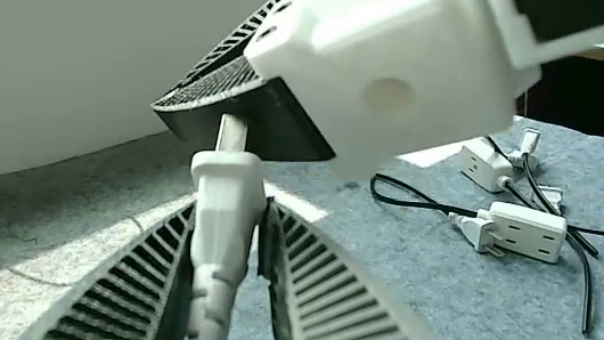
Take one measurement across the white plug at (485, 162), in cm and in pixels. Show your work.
Actual size ≈ 3.6 cm
Edges: (472, 179), (495, 152)
Apparent size = √((495 - 472)² + (179 - 152)²) = 35 px
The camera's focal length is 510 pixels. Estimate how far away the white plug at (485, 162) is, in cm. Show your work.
Distance = focal length × actual size / apparent size = 510 × 3.6 / 35 = 52.5 cm
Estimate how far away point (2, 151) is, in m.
0.481
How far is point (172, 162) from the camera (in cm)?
56.4
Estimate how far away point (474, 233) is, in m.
0.421
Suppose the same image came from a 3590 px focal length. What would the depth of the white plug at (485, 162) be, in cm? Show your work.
Distance = focal length × actual size / apparent size = 3590 × 3.6 / 35 = 369.3 cm
